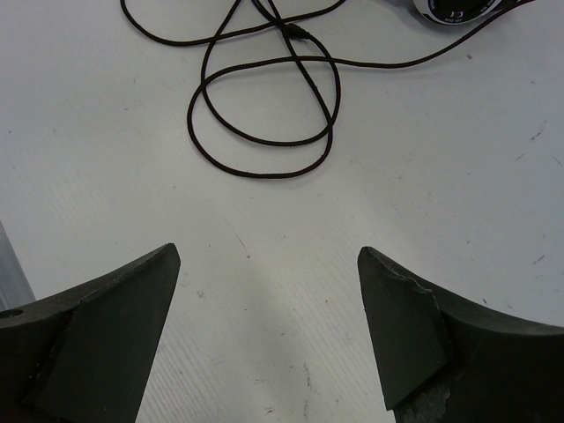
- Which one's nearer, the surface at (405, 401) or the surface at (171, 343)?
[1] the surface at (171, 343)
[2] the surface at (405, 401)
- 2
- Which one's nearer, the surface at (165, 134) or the surface at (119, 342)?
[1] the surface at (165, 134)
[2] the surface at (119, 342)
- 2
- Which one's nearer, the surface at (90, 316) or the surface at (534, 152)?
[1] the surface at (534, 152)
[2] the surface at (90, 316)
- 2
- Camera distance of the surface at (465, 365)?
[1] 120 millimetres
[2] 65 millimetres
[3] 225 millimetres
[4] 420 millimetres
- 2
- distance from the surface at (119, 342) to the surface at (534, 152)?
[1] 399 millimetres
[2] 272 millimetres
- 1
